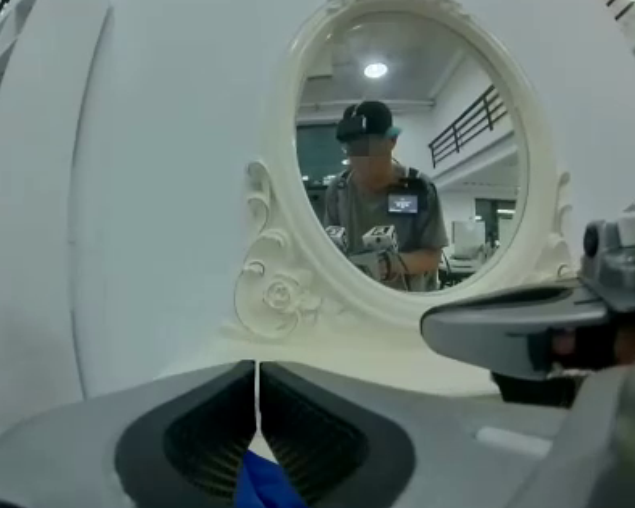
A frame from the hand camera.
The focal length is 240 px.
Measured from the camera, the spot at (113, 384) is 463 mm away.
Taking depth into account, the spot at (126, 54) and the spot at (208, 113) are 411 mm apart.
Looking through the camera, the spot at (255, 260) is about 406 mm away.
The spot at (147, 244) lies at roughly 449 mm from the camera.
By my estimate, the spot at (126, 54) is 427 mm from the camera.
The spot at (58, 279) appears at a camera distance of 418 mm.
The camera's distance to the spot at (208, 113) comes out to 429 mm.
